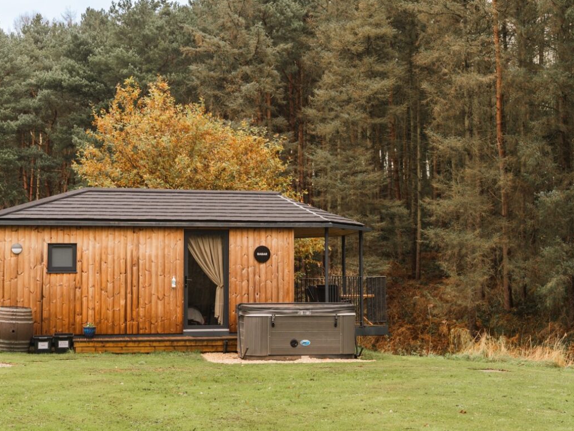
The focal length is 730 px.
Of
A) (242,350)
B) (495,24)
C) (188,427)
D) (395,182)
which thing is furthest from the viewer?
(395,182)

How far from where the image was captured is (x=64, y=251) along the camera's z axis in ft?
47.7

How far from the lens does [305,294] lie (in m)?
18.8

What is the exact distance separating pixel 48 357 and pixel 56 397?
178 inches

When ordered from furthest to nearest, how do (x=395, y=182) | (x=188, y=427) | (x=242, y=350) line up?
(x=395, y=182) → (x=242, y=350) → (x=188, y=427)

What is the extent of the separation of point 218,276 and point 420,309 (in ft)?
45.3

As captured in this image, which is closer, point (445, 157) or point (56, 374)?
point (56, 374)

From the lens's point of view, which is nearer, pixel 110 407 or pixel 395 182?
pixel 110 407

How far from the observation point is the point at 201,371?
37.7ft

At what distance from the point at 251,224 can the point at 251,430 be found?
7.62 m

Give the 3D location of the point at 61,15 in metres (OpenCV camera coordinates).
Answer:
(-14.65, -12.99, 47.81)

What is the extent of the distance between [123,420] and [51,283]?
23.7 feet

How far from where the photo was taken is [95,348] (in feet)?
46.5

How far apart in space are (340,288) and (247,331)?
347cm

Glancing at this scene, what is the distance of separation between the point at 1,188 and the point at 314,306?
22888 mm

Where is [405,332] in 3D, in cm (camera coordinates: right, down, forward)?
(405, 398, 2474)

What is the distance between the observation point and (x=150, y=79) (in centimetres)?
3152

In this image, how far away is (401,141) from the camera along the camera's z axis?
1314 inches

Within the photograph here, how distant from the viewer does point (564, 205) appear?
22157 millimetres

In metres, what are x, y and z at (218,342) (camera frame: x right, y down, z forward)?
(-1.36, 2.54, 14.63)

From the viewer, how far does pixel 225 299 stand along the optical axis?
15043 mm

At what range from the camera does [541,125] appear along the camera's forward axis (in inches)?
921
